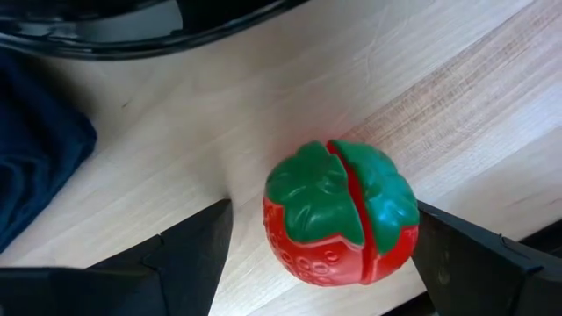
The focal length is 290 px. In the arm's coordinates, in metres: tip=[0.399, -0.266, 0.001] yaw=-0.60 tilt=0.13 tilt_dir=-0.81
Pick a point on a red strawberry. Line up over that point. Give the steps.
Red strawberry: pixel (342, 219)
Spot straight below the gripper: (309, 210)
Gap right in the image ~ 0.003 m
Gap up in the image ~ 0.015 m (measured parallel to the ground, though from here the point appears below the landing spot)
Image right, in the arm's axes = (cos(yaw), sin(yaw)) = (cos(-0.60), sin(-0.60)) = (0.825, -0.565)
Image up, in the arm's axes = (-sin(yaw), cos(yaw)) = (0.565, 0.825)
Move = gap right * image right + gap up * image up = 0.003 * (0.825, -0.565) + 0.015 * (0.565, 0.825) = (0.011, 0.011) m
New position = tip + move = (0.399, -0.266) + (0.011, 0.011) = (0.410, -0.255) m
Distance to move = sqrt(0.011**2 + 0.011**2) = 0.016 m
Lined up before moving (within 0.02 m)? 0.016 < 0.02, so yes
